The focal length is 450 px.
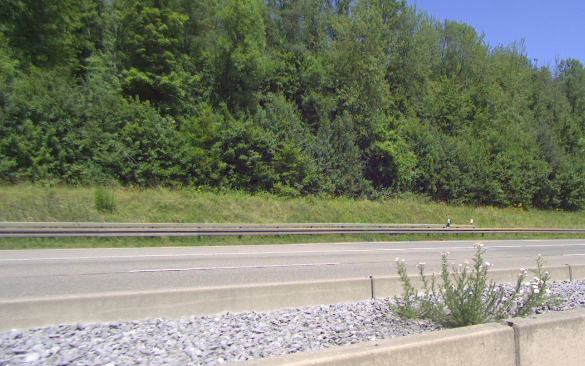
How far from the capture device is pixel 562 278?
567 cm

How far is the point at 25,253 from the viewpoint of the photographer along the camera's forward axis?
14.0 meters

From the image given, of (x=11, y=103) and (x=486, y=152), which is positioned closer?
(x=11, y=103)

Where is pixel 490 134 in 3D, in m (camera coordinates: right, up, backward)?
(19.01, 4.50, -41.69)

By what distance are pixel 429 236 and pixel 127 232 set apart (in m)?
17.2

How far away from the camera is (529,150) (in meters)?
42.3

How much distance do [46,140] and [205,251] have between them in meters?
14.5

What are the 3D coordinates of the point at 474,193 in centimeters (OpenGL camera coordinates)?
(1710, -88, -4076)

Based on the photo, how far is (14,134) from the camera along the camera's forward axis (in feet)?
78.1

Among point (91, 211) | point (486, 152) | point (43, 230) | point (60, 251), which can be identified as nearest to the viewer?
point (60, 251)

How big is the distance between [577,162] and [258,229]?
40028 millimetres

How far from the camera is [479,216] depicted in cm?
3530

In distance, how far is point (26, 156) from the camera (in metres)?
24.5

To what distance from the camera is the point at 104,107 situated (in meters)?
26.6

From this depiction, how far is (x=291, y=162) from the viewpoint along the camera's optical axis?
101ft

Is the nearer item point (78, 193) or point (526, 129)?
point (78, 193)

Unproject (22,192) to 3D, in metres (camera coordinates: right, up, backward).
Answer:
(-12.39, -0.46, -21.93)

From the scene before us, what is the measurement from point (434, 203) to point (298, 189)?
1112cm

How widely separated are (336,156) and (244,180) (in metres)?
7.31

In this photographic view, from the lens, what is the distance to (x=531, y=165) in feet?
138

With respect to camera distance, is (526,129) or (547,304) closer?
(547,304)

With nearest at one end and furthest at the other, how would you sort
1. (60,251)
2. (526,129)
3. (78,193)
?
(60,251) < (78,193) < (526,129)

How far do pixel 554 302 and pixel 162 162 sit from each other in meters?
25.8
